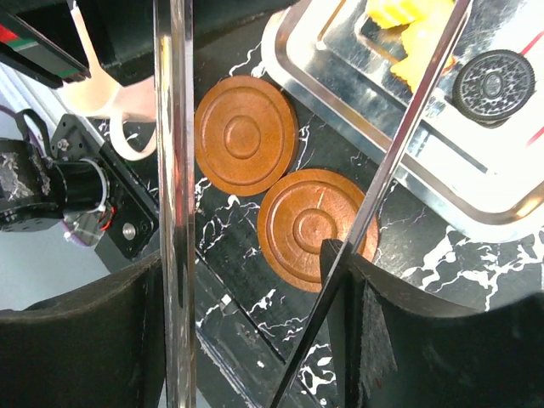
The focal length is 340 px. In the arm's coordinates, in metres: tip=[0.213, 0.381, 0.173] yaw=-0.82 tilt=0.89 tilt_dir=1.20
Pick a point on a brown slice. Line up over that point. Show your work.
Brown slice: at (310, 207)
Where the gripper would land: (341, 211)
Gap right in the picture ≈ -0.028 m
Gap up in the picture ≈ 0.003 m
Picture right, in the arm's axes = (cos(yaw), sin(yaw)) = (cos(-0.82), sin(-0.82)) = (0.682, -0.731)
Picture up, in the arm's axes = (-sin(yaw), cos(yaw)) = (0.731, 0.682)
Move = gap right × picture right + gap up × picture up = -0.028 × (0.682, -0.731) + 0.003 × (0.731, 0.682) = (-0.017, 0.023) m
New position = tip + move = (0.213, 0.381) + (-0.017, 0.023) = (0.196, 0.404) m
Length of the move = √((-0.017)² + 0.023²) = 0.029 m
Lined up before the move (within 0.02 m)? 0.029 ≥ 0.02, so no
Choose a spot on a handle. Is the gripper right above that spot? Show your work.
Handle: at (120, 144)
Where the gripper would land: (341, 211)
Gap right in the picture ≈ -0.173 m
Gap up in the picture ≈ 0.056 m
Picture right, in the arm's axes = (cos(yaw), sin(yaw)) = (cos(-0.82), sin(-0.82)) = (0.682, -0.731)
Picture up, in the arm's axes = (-sin(yaw), cos(yaw)) = (0.731, 0.682)
Move = gap right × picture right + gap up × picture up = -0.173 × (0.682, -0.731) + 0.056 × (0.731, 0.682) = (-0.077, 0.165) m
New position = tip + move = (0.213, 0.381) + (-0.077, 0.165) = (0.136, 0.546) m
Length of the move = √((-0.077)² + 0.165²) = 0.182 m
Lined up (within 0.02 m)? 0.182 ≥ 0.02, so no
